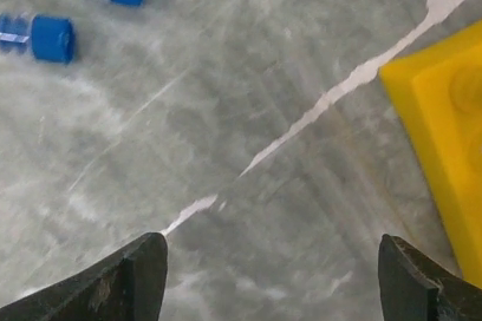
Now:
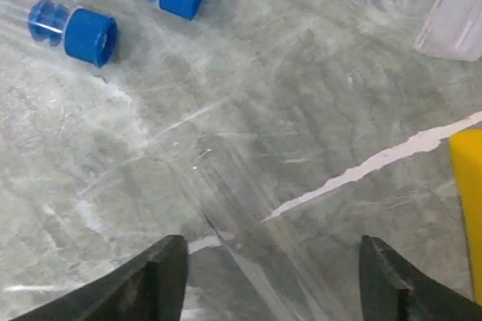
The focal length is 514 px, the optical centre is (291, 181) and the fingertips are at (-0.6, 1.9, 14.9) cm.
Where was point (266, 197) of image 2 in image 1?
[239, 153]
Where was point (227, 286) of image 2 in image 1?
[223, 244]
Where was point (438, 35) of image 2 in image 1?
out of view
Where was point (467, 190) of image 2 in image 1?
[405, 109]
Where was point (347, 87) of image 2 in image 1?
[288, 40]
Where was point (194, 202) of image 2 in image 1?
[176, 173]
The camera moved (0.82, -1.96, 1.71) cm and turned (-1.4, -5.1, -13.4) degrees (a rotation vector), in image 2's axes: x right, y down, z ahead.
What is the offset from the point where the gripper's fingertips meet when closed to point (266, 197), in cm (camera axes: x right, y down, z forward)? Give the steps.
Match in image 1: (239, 153)
Lens distortion: small
Corrected for the turn = (239, 153) rotated by (1.4, 5.1, 13.4) degrees = (294, 135)
Shift in y = 135 - 197 = -62 px
Pixels from centre = 135 - 181 = -46 px
Depth = (focal length · move down - pixels from centre · move ahead) / shift = (514 · (-1.96) - (-46) · 1.71) / (-62) = (-1007.44 - (-78.66)) / (-62) = -928.78 / (-62) = 15.0 cm
Right of the camera = (x - centre x) · depth / focal length = (266 - 291) · 15.0 / 514 = -0.7 cm
Down from the camera = (y - centre y) · depth / focal length = (197 - 181) · 15.0 / 514 = 0.5 cm
Offset = (right, down, depth) - fingertips = (-0.7, 0.5, 15.0) - (-0.6, 1.9, 14.9) = (-0.1, -1.4, 0.1) cm
If I closed now, would that point be between the fingertips? maybe
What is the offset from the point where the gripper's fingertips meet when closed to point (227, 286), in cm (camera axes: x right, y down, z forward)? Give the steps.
Match in image 1: (223, 244)
Lens distortion: small
Corrected for the turn = (223, 244) rotated by (1.4, 5.1, 13.4) degrees = (258, 219)
Shift in y = 219 - 286 = -67 px
Pixels from centre = 219 - 181 = 38 px
Depth = (focal length · move down - pixels from centre · move ahead) / shift = (514 · (-1.96) - 38 · 1.71) / (-67) = (-1007.44 - 64.98) / (-67) = -1072.42 / (-67) = 16.0 cm
Right of the camera = (x - centre x) · depth / focal length = (227 - 291) · 16.0 / 514 = -2.0 cm
Down from the camera = (y - centre y) · depth / focal length = (286 - 181) · 16.0 / 514 = 3.3 cm
Offset = (right, down, depth) - fingertips = (-2.0, 3.3, 16.0) - (-0.6, 1.9, 14.9) = (-1.4, 1.4, 1.1) cm
If I closed now, would that point be between the fingertips? no
